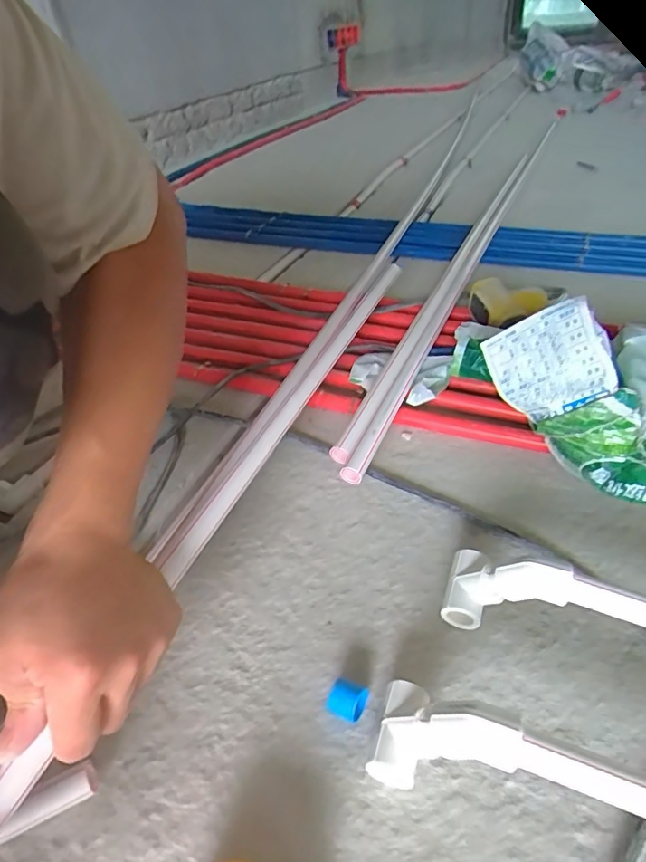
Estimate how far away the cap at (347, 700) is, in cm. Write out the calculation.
Opposite edges: (327, 694), (365, 708)
True span ≈ 2.8 cm
Span in pixels = √((365 − 327)² + (708 − 694)²) = 40 px
Focal length ≈ 510 px
Distance = focal length × true span / span in pixels = 510 × 2.8 / 40 = 35.7 cm
